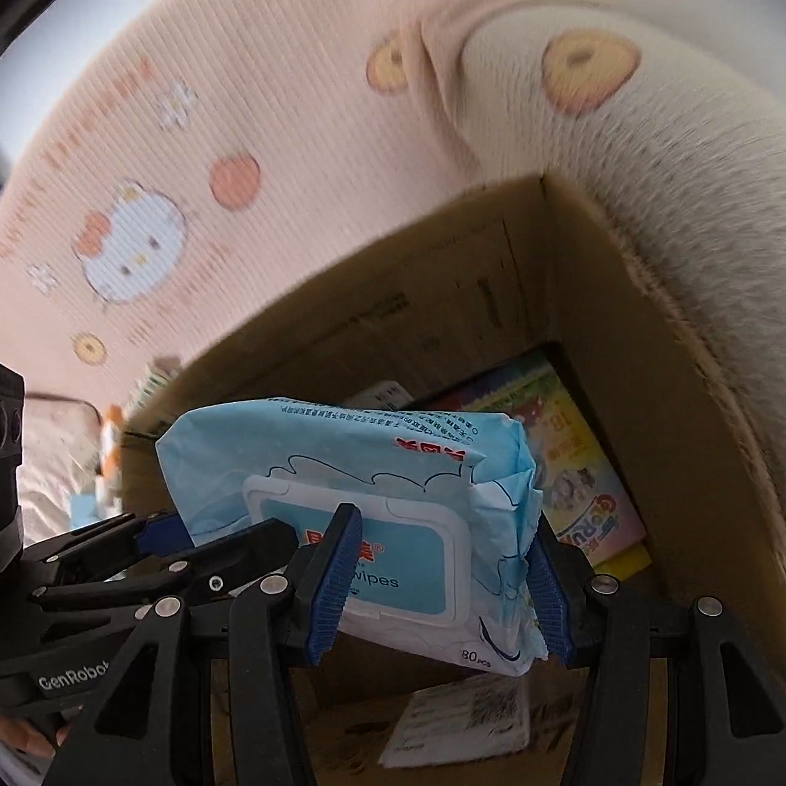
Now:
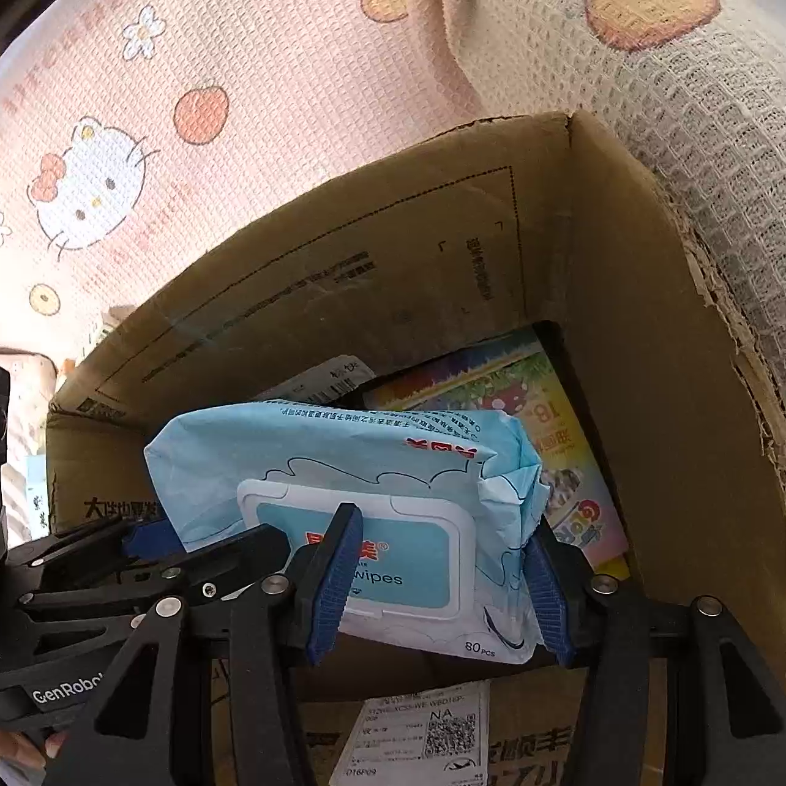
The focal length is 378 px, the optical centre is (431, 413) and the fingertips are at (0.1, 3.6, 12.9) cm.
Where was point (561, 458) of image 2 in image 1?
[577, 460]
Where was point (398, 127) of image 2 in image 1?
[411, 188]
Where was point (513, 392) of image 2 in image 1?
[531, 407]
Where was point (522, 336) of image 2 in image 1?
[533, 358]
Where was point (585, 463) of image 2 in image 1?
[598, 462]
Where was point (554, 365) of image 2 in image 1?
[562, 380]
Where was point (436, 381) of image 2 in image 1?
[464, 403]
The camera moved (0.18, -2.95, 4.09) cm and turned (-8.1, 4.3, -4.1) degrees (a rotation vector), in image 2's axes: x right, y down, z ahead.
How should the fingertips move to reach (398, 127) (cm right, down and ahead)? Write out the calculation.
Same point in image 1: (411, 188)
Lens distortion: too large to triangulate
Depth by eye ≈ 21.5 cm
Right of the camera ≈ -2.4 cm
Down from the camera ≈ -20.8 cm
From the fingertips = (right, down, depth) - fingertips = (-2.4, -20.8, 21.5) - (0.1, 3.6, 12.9) = (-2.5, -24.4, 8.6) cm
Is that point where the fingertips would close? no
